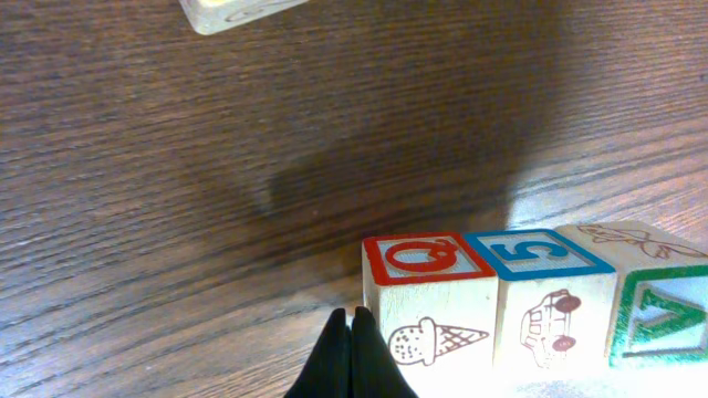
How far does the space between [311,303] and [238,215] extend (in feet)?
0.12

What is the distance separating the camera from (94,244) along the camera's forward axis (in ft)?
0.27

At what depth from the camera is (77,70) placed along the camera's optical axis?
0.07 m

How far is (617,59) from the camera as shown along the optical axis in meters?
0.14

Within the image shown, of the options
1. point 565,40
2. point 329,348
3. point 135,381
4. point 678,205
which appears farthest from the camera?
point 678,205

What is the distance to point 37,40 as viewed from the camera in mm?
70

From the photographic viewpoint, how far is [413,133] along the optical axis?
109 mm

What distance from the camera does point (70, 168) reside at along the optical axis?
3.01 inches

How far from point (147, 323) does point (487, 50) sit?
4.92 inches

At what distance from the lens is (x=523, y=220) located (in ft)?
0.45

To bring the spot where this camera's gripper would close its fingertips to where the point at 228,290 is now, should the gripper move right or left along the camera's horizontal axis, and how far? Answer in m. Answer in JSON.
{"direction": "left", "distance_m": 0.033}

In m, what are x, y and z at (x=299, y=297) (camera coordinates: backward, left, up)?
(-0.107, 0.017, -0.029)

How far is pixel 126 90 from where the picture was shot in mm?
77

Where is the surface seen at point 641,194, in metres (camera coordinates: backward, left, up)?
(-0.167, -0.135, 0.003)

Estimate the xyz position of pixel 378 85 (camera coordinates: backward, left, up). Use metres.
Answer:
(-0.101, -0.007, 0.032)

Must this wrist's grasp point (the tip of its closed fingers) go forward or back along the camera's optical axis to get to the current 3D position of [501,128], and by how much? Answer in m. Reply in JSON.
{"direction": "forward", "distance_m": 0.028}

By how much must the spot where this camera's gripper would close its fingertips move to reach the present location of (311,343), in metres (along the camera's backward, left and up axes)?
(-0.017, 0.013, -0.011)

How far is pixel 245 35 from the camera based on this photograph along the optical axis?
0.276 feet

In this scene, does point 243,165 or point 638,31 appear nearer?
point 243,165

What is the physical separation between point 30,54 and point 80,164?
22 mm

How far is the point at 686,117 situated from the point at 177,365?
0.761ft

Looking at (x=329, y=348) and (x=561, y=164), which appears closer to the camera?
(x=329, y=348)

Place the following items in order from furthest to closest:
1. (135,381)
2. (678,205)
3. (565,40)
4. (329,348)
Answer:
(678,205)
(565,40)
(135,381)
(329,348)

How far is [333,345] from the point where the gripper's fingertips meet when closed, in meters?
0.02

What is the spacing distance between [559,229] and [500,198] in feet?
0.08

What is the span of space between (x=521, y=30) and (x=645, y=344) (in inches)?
3.91
